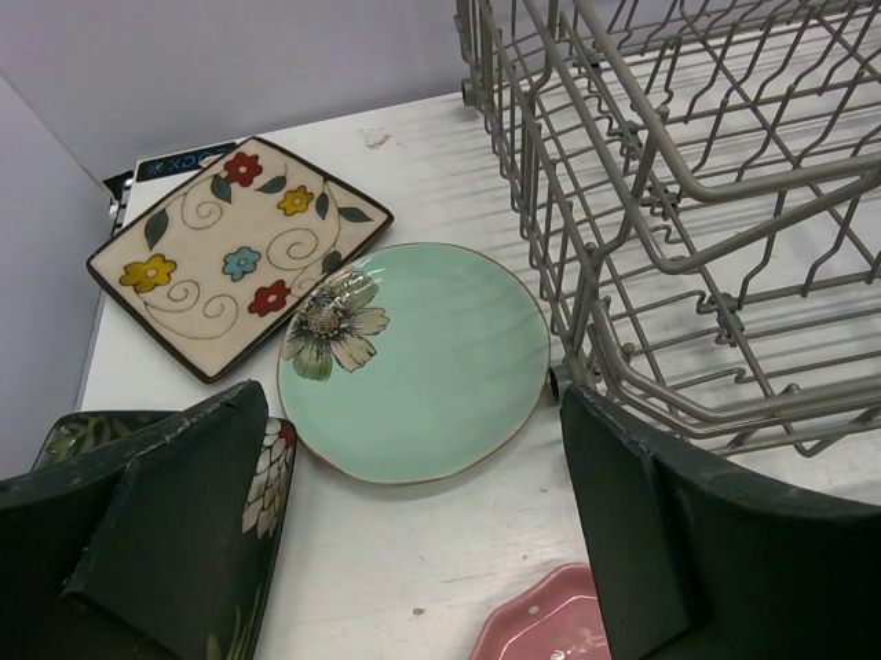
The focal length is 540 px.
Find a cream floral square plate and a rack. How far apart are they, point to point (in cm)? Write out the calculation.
Cream floral square plate: pixel (209, 268), depth: about 48.1 cm
Rack: pixel (733, 124), depth: about 48.5 cm
Difference across the image: about 49.0 cm
Depth difference = 48.5 - 48.1 = 0.4 cm
Total distance = sqrt(difference across the image^2 + depth difference^2) = sqrt(49.0^2 + 0.4^2) = 49.0 cm
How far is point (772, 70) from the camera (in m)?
0.513
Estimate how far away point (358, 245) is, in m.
0.469
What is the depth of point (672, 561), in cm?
8.0
